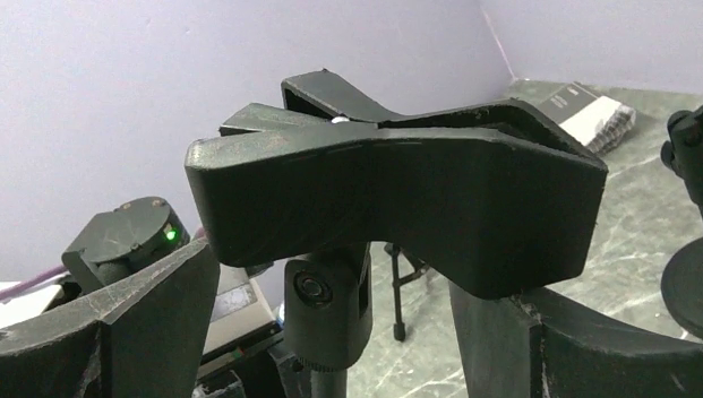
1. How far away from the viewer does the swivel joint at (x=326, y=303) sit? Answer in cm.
13.6 cm
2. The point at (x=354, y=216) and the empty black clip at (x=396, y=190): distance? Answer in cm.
1.1 cm
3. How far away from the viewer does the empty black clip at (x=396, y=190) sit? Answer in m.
0.100 m
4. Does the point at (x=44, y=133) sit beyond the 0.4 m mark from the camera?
yes
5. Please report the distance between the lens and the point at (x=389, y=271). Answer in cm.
71.8 cm
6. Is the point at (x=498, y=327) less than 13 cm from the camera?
yes
